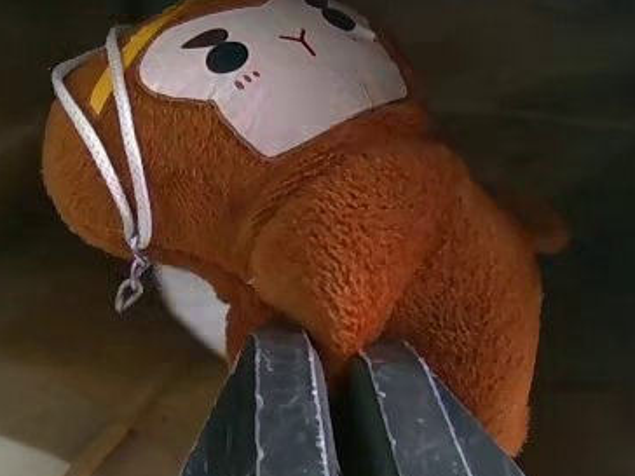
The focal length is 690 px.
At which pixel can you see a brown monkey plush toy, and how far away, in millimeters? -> <309, 178>, 104 mm
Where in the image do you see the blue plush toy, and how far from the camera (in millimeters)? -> no blue plush toy in view
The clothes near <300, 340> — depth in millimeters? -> no clothes in this image
